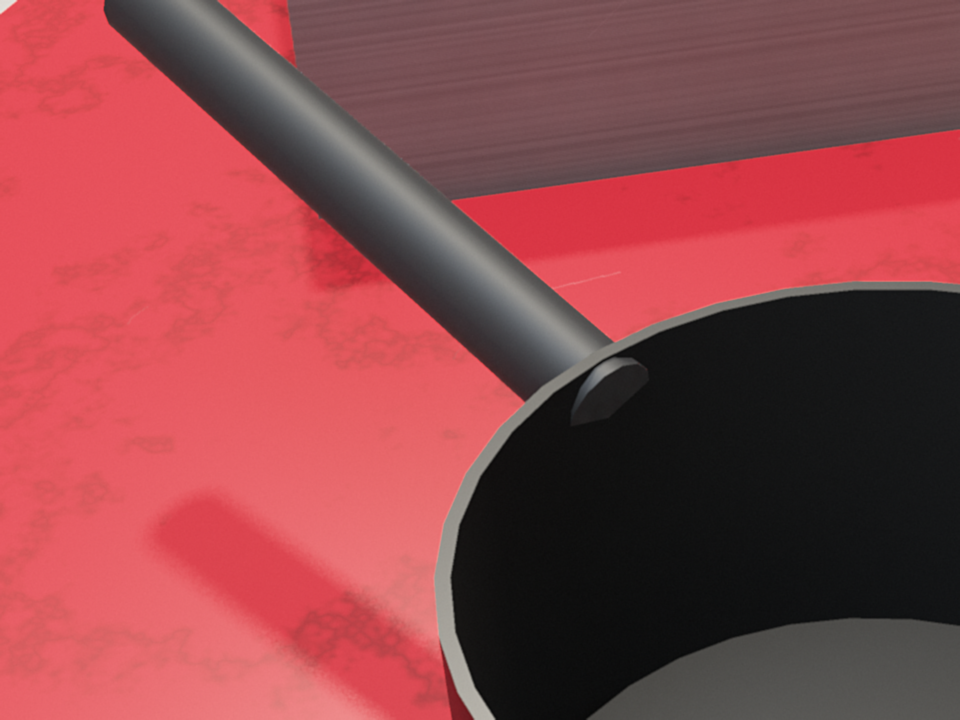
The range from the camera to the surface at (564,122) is sixty-nine centimetres.
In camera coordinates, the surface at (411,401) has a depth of sixty-two centimetres.
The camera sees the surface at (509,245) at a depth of sixty-eight centimetres.
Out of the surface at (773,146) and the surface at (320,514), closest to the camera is the surface at (320,514).
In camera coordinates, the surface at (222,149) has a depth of seventy-three centimetres.
